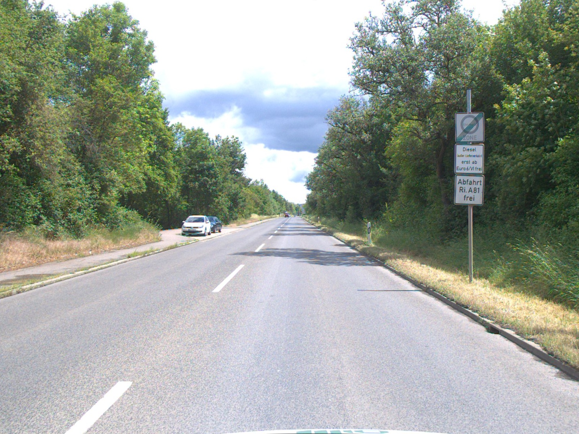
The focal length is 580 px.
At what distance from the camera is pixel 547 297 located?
10.6 meters

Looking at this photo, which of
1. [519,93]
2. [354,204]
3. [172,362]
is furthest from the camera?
[354,204]

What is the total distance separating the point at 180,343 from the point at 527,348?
4.05m

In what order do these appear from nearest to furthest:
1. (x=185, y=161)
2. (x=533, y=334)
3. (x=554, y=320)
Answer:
(x=533, y=334) < (x=554, y=320) < (x=185, y=161)

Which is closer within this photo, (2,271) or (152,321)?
(152,321)

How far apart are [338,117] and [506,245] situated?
25.2 meters

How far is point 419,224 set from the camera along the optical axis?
29.5 metres

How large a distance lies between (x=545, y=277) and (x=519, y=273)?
2.26ft

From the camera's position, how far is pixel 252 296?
35.1ft

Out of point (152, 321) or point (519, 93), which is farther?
point (519, 93)

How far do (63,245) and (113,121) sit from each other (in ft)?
41.8

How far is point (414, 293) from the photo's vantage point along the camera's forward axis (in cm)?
1134

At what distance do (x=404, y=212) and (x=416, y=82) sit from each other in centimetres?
1388

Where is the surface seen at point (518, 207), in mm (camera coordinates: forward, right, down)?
(17757, 7053, -293)

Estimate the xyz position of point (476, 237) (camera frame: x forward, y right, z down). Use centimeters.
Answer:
(2033, 656, 69)

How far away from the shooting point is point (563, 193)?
46.7 ft

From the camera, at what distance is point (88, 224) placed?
27.7 meters

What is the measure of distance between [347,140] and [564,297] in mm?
34534

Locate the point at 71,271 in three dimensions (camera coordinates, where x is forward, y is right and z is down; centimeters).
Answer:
(1709, -626, 148)

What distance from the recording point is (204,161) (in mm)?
76992

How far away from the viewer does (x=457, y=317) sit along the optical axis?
8.80 m

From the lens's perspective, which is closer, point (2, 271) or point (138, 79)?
point (2, 271)

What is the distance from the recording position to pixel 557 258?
37.2ft
